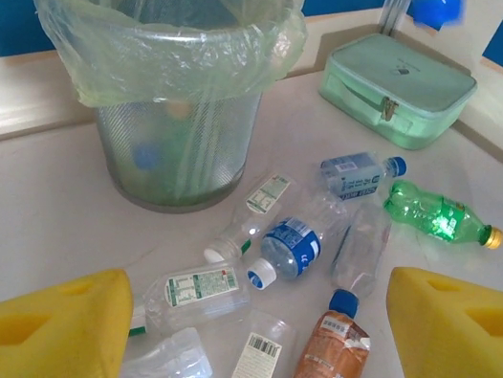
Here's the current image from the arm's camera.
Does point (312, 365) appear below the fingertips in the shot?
yes
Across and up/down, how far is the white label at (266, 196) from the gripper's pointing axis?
right by 13 mm / down by 202 mm
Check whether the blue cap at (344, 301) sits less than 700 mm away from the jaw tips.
yes
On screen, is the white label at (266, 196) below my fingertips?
no
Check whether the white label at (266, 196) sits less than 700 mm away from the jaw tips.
yes
